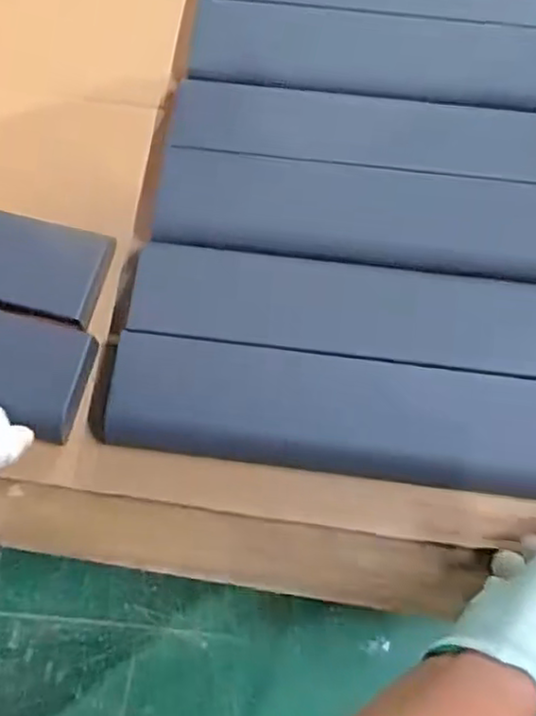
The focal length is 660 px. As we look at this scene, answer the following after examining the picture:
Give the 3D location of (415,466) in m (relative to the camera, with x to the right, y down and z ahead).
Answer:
(0.096, 0.070, 0.447)

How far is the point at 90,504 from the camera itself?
1.462 feet

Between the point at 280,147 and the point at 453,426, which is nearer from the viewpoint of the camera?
the point at 453,426

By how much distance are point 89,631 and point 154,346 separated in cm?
24.5

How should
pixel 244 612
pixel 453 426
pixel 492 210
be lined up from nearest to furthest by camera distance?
pixel 453 426 < pixel 492 210 < pixel 244 612

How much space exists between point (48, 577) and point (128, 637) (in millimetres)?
80

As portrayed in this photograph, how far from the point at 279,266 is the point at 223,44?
0.200 meters

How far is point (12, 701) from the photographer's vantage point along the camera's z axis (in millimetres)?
511

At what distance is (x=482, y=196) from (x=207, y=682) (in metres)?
0.420

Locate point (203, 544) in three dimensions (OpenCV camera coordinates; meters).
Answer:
(-0.043, 0.121, 0.444)

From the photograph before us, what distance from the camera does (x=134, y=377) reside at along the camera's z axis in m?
0.443

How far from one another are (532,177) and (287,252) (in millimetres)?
192

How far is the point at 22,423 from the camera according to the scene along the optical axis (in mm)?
427

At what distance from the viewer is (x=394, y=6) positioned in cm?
53.2

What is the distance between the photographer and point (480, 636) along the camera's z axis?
33.4 centimetres

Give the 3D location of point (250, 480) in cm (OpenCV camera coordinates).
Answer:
(-1.2, 8.1, 45.1)

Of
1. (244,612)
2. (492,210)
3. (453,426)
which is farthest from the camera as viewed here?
(244,612)

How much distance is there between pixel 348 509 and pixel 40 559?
0.265 metres

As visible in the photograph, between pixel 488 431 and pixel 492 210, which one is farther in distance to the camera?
pixel 492 210

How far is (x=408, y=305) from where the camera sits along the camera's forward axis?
0.465 meters

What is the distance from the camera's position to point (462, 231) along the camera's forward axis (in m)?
0.484

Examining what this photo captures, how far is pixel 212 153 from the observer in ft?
1.610

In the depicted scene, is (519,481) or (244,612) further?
(244,612)
